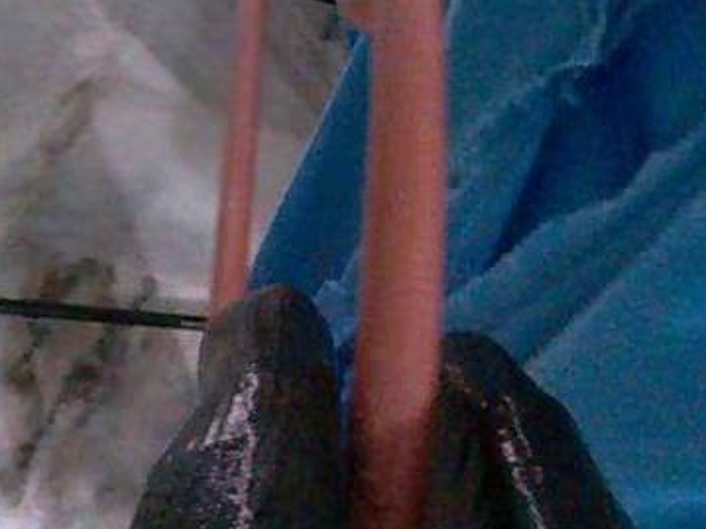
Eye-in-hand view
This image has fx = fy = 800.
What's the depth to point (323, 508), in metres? 0.058
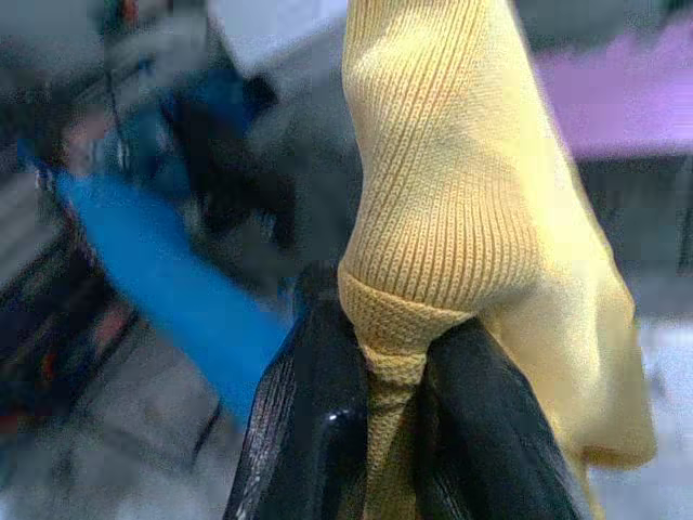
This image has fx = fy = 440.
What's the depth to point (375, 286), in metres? 0.063
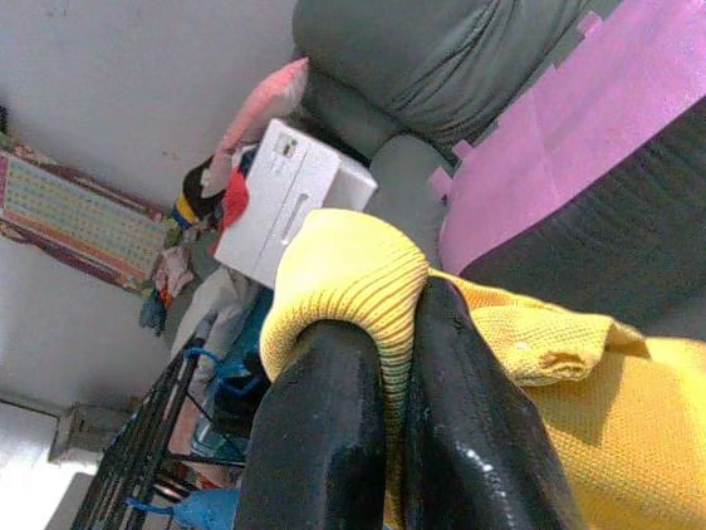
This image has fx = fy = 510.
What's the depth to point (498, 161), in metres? 0.979
